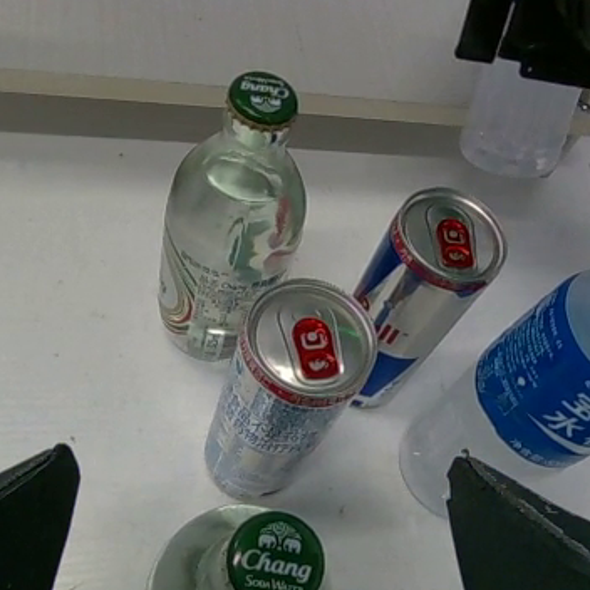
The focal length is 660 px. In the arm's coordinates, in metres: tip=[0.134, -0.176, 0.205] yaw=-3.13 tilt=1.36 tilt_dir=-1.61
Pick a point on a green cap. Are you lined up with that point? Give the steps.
Green cap: pixel (275, 558)
Going straight down, the gripper lands at: (212, 539)
Gap right in the image ≈ 0.011 m
Gap up in the image ≈ -0.013 m
Image right, in the arm's axes = (cos(yaw), sin(yaw)) = (cos(-3.13), sin(-3.13)) = (-1.000, -0.012)
Image up, in the arm's axes = (-sin(yaw), cos(yaw)) = (0.012, -1.000)
Move = gap right × image right + gap up × image up = 0.011 × (-1.000, -0.012) + (-0.013) × (0.012, -1.000) = (-0.011, 0.013) m
New position = tip + move = (0.134, -0.176) + (-0.011, 0.013) = (0.123, -0.163) m
Distance to move = √((-0.011)² + 0.013²) = 0.017 m
Lined up (within 0.02 m)? 0.017 < 0.02, so yes
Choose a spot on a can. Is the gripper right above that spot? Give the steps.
Can: pixel (305, 354)
Going straight down, the gripper lands at: (212, 539)
Gap right in the image ≈ 0.030 m
Gap up in the image ≈ 0.071 m
Image right, in the arm's axes = (cos(yaw), sin(yaw)) = (cos(-3.13), sin(-3.13)) = (-1.000, -0.012)
Image up, in the arm's axes = (-sin(yaw), cos(yaw)) = (0.012, -1.000)
Move = gap right × image right + gap up × image up = 0.030 × (-1.000, -0.012) + 0.071 × (0.012, -1.000) = (-0.029, -0.071) m
New position = tip + move = (0.134, -0.176) + (-0.029, -0.071) = (0.105, -0.247) m
Distance to move = √((-0.029)² + (-0.071)²) = 0.077 m
Lined up (within 0.02 m)? 0.077 ≥ 0.02, so no
